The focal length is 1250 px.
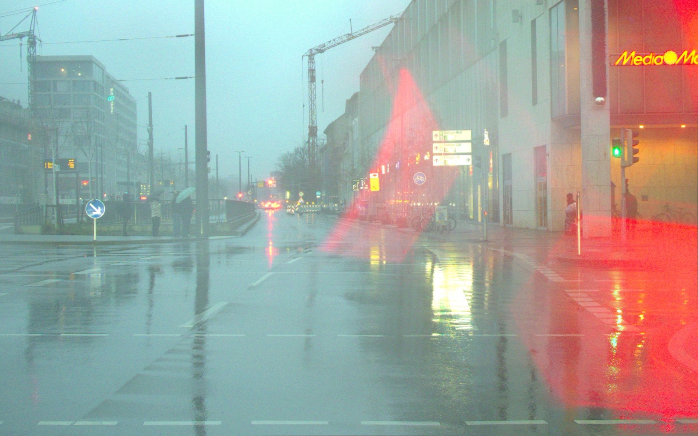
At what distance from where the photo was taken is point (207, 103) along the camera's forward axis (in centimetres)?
4562

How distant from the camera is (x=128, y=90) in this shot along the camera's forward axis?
3938 cm

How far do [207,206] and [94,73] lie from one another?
8.38m

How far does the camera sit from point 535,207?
185ft

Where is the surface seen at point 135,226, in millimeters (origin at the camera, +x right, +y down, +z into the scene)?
(-8037, 485, 47382)

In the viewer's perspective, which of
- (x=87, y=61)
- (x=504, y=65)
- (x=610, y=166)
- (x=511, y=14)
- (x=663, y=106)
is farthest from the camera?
(x=511, y=14)

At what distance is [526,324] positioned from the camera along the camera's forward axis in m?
56.2

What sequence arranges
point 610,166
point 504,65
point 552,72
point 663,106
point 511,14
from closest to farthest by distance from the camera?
point 610,166 → point 663,106 → point 552,72 → point 504,65 → point 511,14

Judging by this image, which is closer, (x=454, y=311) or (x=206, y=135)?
(x=206, y=135)

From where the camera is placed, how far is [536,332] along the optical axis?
5628 centimetres

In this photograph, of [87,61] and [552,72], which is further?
[552,72]

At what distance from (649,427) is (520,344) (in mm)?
48518

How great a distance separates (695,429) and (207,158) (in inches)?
1513

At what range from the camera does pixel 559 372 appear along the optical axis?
55.9 metres

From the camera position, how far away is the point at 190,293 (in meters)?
39.8

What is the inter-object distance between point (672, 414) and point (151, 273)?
105ft

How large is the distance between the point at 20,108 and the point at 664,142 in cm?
2625

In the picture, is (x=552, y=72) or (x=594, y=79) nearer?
(x=594, y=79)

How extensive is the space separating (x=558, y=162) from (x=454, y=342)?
10.4 metres

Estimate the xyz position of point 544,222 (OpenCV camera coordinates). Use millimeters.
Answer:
(8642, 390, 54471)

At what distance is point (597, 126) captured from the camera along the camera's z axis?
1774 inches

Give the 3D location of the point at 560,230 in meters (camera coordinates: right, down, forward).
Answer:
(8.79, 0.68, 51.19)

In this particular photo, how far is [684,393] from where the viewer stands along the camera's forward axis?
951 centimetres
